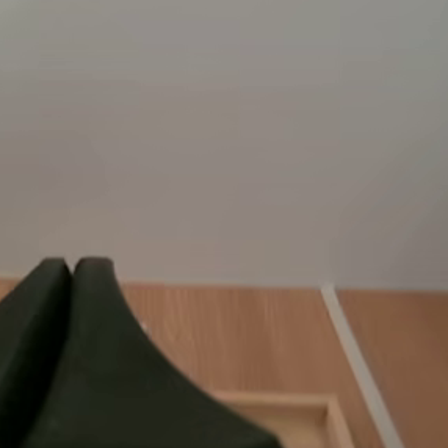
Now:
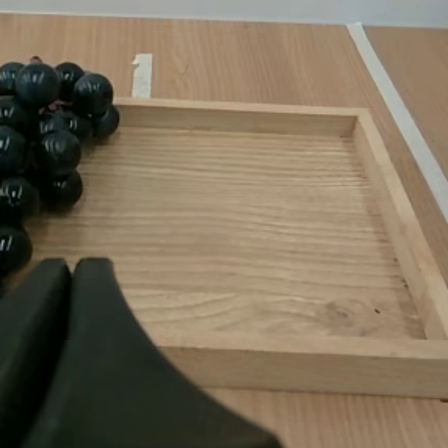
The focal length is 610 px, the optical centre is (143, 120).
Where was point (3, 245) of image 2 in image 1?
out of view
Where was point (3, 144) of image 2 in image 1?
out of view
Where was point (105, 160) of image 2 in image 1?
out of view
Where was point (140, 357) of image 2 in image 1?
on the gripper
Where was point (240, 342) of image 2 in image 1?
out of view
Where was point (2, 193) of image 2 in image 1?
out of view
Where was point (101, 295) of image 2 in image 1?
on the gripper
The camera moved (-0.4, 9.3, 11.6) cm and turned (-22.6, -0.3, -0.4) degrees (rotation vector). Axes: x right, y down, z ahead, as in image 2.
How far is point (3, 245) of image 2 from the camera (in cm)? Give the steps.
In image 1: out of view, so can't triangulate
Depth by eye: about 23.8 cm
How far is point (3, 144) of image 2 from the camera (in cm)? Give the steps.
In image 1: out of view, so can't triangulate
Depth by eye: about 25.8 cm
